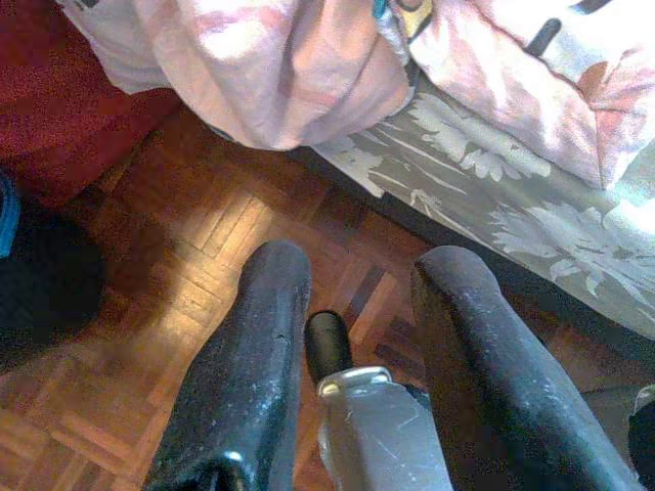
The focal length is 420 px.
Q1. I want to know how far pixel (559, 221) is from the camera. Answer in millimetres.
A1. About 307 millimetres.

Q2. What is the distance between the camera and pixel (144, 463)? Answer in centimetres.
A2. Somewhere near 64.8 centimetres.

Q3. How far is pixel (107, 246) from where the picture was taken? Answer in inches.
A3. Roughly 25.5 inches from the viewpoint.

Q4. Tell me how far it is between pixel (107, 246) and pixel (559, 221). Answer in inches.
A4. They're about 24.6 inches apart.

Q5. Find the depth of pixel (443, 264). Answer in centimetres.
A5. It's 9.0 centimetres away.

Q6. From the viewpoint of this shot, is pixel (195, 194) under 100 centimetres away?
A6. yes

